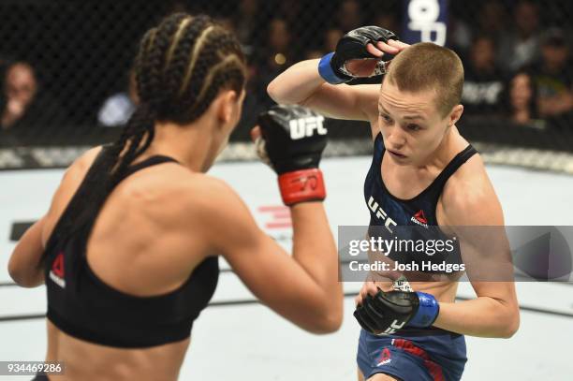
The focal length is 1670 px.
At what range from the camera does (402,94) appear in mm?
3618

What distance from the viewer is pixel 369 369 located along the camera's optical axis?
13.7ft

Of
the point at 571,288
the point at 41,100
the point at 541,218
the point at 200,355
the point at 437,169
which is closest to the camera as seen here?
the point at 437,169

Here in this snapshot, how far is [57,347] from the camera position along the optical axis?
290cm

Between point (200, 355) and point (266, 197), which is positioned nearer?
point (200, 355)

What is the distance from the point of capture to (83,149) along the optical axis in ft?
35.7

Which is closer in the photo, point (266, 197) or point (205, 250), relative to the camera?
point (205, 250)

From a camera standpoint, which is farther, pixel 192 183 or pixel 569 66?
pixel 569 66

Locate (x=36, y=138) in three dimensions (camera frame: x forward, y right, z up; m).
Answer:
(10.97, -1.64, 0.34)

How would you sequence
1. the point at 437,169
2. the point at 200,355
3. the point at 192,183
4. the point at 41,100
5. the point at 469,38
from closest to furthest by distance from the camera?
1. the point at 192,183
2. the point at 437,169
3. the point at 200,355
4. the point at 41,100
5. the point at 469,38

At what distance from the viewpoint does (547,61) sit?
37.6 feet

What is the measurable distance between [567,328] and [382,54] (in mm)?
2419

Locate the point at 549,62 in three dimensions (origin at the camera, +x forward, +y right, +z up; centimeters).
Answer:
(1146, 180, 88)

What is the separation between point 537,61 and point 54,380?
921 centimetres

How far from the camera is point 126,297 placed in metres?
2.70

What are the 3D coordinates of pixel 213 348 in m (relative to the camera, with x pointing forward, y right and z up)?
(5.69, -0.25, -0.54)

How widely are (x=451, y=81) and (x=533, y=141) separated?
7.85 metres

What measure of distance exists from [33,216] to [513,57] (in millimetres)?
4944

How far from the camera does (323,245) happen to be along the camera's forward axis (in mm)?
2793

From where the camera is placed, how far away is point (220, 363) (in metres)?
5.48

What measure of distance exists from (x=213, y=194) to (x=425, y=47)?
3.72 ft

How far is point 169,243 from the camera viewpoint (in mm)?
2674

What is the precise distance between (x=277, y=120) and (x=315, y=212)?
0.18 m
